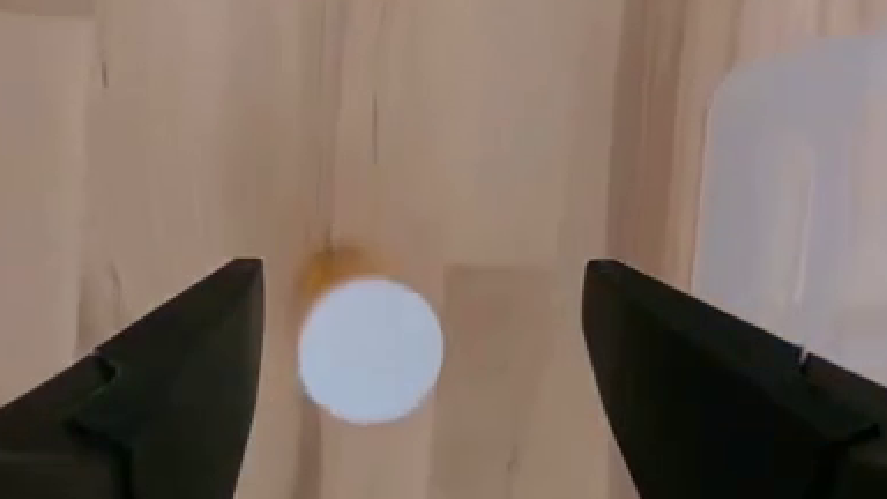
width of the white cap seen at (370, 347): 0.044 metres.
the white cap seen at (370, 347) z distance from camera: 0.228 metres.
